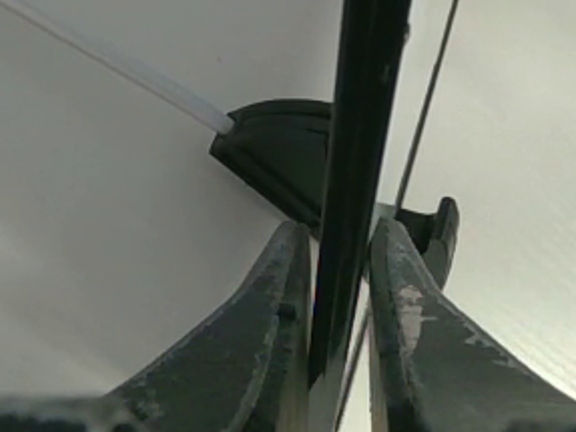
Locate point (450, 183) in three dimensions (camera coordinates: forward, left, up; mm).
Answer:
(280, -53, 11)

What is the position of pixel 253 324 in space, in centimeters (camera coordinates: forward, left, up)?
(10.0, 0.4, -1.2)

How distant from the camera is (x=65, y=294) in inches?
7.55

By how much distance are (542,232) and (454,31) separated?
79 millimetres

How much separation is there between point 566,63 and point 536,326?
0.410 feet

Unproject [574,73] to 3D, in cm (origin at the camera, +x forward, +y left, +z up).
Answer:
(35.1, -12.0, 5.9)

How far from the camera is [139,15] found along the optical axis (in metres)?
0.227

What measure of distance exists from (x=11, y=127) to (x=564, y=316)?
0.192 meters

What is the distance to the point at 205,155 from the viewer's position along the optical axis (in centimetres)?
22.6

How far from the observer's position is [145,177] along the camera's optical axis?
0.698 feet

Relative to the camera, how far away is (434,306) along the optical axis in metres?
0.104

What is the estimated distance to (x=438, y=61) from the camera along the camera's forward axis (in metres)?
0.298

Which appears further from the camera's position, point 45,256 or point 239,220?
point 239,220

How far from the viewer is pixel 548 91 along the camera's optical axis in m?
0.335

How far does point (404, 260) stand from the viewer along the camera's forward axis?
12.0 centimetres

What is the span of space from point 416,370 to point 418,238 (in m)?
0.162

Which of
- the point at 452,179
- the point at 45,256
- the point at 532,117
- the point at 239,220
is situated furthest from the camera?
the point at 532,117

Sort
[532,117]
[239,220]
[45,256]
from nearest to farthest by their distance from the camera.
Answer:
[45,256], [239,220], [532,117]

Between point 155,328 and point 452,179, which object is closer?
point 155,328

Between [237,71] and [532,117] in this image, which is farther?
[532,117]

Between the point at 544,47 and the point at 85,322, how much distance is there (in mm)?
232

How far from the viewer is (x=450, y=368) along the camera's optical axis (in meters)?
0.085

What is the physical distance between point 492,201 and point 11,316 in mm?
167
